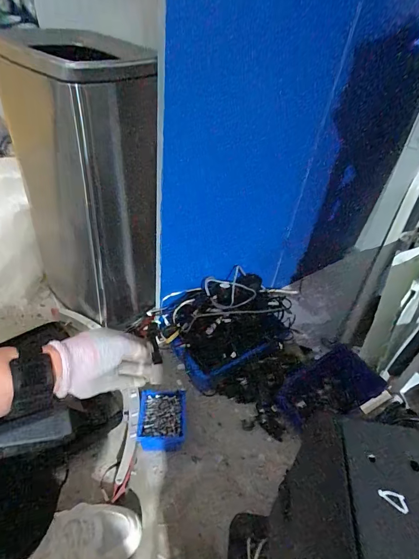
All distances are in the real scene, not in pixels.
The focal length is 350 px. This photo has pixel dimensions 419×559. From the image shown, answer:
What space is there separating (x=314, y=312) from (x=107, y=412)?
66.9cm

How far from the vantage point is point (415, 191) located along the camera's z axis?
0.70 m

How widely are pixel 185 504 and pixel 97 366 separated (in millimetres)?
495

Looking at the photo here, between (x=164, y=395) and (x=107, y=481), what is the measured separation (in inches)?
8.24

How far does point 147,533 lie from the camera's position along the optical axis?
0.67m

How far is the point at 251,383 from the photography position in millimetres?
882

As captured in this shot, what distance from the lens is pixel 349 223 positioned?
1074 mm

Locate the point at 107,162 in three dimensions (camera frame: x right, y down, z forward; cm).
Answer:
(-26.1, -30.1, 90.1)

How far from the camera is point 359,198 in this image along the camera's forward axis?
1.01m

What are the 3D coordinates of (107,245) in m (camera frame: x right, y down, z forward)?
(-0.313, -0.105, 1.081)

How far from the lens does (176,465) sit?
754 mm

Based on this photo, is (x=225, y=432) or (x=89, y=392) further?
(x=225, y=432)

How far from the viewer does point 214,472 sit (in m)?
0.76

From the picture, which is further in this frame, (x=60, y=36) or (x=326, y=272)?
(x=326, y=272)

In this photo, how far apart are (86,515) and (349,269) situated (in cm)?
92.1

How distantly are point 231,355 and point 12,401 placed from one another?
0.62 metres

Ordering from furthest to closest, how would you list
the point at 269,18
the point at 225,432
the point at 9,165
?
the point at 9,165 > the point at 225,432 > the point at 269,18

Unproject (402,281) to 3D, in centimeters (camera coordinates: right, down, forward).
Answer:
(40.0, 0.5, 72.9)

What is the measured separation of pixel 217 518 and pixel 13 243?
0.84 meters

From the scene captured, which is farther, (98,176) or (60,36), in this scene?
(98,176)

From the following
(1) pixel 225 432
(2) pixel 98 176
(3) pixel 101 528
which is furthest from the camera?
(2) pixel 98 176

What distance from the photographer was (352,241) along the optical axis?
1.12m

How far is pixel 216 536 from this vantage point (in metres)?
0.68
